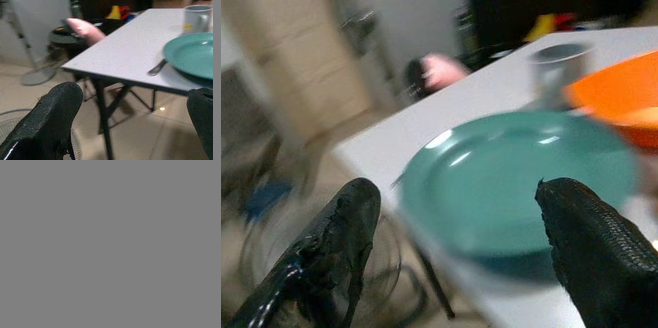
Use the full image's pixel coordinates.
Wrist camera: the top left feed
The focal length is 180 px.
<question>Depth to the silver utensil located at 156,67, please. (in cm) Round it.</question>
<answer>Close to 40 centimeters.</answer>
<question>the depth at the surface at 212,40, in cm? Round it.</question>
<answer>42 centimeters.</answer>
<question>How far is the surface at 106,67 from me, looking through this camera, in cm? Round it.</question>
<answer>About 45 centimeters.</answer>
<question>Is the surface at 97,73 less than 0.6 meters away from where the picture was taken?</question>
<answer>Yes.</answer>
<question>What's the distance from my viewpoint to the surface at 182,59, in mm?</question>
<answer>It's roughly 396 millimeters from the lens.</answer>
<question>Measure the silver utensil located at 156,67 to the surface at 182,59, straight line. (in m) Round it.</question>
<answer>About 0.06 meters, straight-line.</answer>
